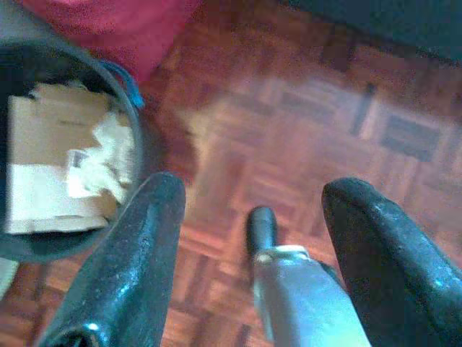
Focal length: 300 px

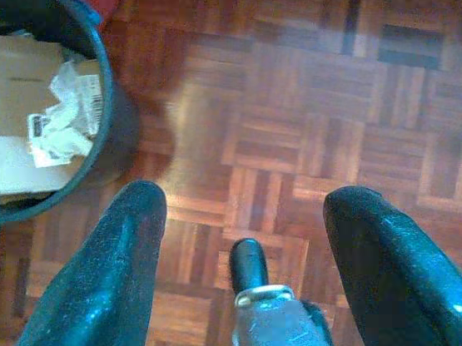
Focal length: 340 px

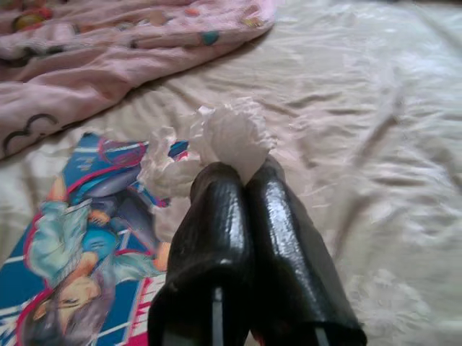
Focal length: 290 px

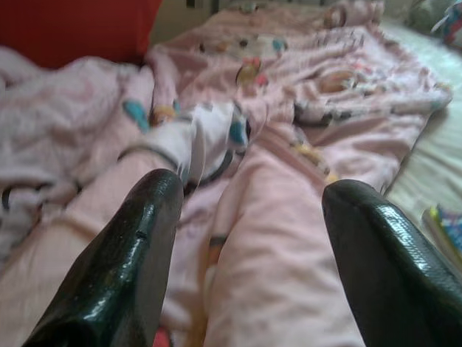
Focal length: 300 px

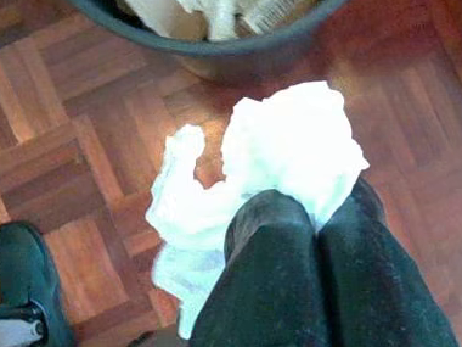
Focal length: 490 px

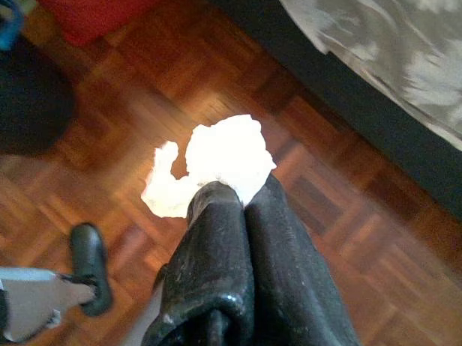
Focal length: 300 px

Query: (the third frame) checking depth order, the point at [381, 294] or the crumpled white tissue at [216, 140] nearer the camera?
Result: The crumpled white tissue at [216, 140]
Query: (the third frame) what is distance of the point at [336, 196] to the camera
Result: Approximately 10.7in
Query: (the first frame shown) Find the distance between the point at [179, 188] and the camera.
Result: Approximately 3.9in
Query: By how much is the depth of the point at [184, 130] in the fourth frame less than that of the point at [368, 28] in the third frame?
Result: 13.5in
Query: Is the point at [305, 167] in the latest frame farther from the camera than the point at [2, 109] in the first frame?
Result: Yep
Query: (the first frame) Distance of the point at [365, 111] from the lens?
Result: Approximately 26.4in
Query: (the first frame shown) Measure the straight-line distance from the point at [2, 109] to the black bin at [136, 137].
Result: Approximately 10.7in
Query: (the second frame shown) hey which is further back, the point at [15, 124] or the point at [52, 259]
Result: The point at [52, 259]
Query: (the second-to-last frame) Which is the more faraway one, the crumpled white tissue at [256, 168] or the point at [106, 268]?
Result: The point at [106, 268]
